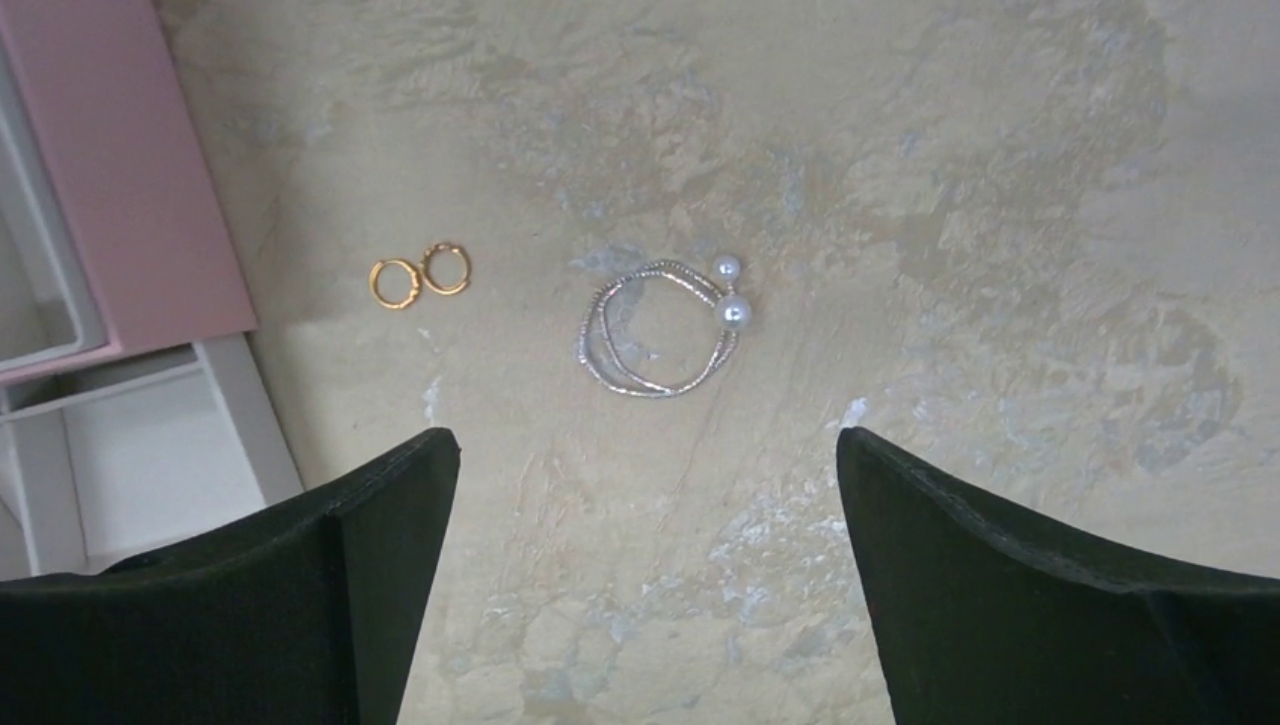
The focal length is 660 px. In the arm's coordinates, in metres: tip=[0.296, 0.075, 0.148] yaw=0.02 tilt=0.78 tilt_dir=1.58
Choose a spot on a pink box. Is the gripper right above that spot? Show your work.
Pink box: pixel (86, 49)
Spot straight below the gripper: (646, 370)
Gap right in the picture ≈ -0.191 m
Gap up in the picture ≈ 0.117 m
Picture right, in the arm's axes = (cos(yaw), sin(yaw)) = (cos(0.02), sin(0.02)) = (1.000, 0.020)
Picture up, in the arm's axes = (-sin(yaw), cos(yaw)) = (-0.020, 1.000)
Move = gap right * picture right + gap up * picture up = -0.191 * (1.000, 0.020) + 0.117 * (-0.020, 1.000) = (-0.193, 0.113) m
New position = tip + move = (0.296, 0.075) + (-0.193, 0.113) = (0.103, 0.188) m
Distance to move = sqrt((-0.193)^2 + 0.113^2) = 0.224 m
Lined up (within 0.02 m)? 0.224 >= 0.02, so no
